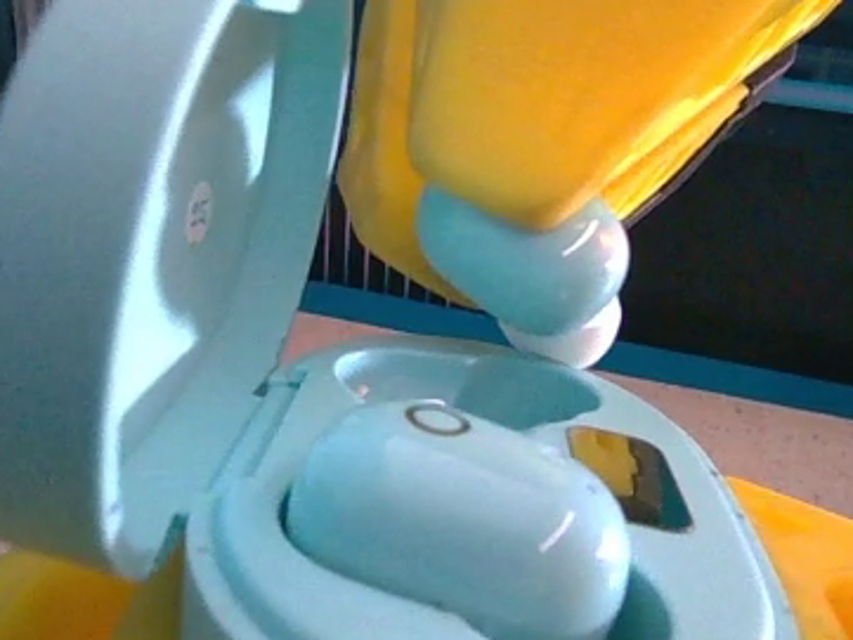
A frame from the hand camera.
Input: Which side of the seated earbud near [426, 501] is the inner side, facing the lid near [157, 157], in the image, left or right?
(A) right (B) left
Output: B
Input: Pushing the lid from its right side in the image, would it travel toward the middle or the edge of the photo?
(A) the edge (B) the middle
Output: A
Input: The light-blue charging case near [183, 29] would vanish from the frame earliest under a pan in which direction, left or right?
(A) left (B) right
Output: B
